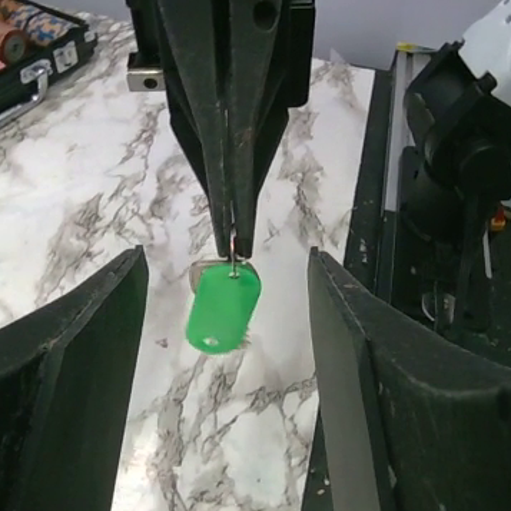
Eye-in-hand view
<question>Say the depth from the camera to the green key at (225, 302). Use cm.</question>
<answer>Roughly 19 centimeters.</answer>
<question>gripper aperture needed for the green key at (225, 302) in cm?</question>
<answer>Roughly 2 centimeters.</answer>
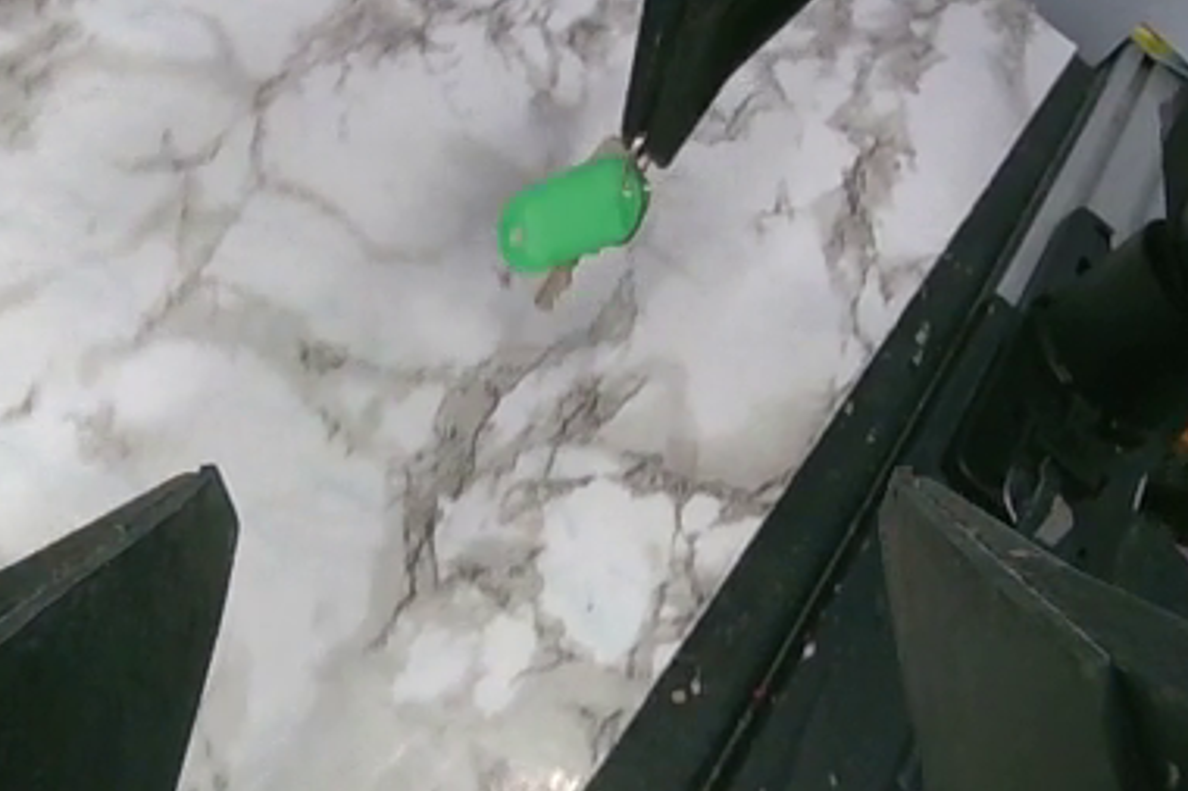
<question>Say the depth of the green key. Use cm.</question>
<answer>Roughly 29 centimeters.</answer>
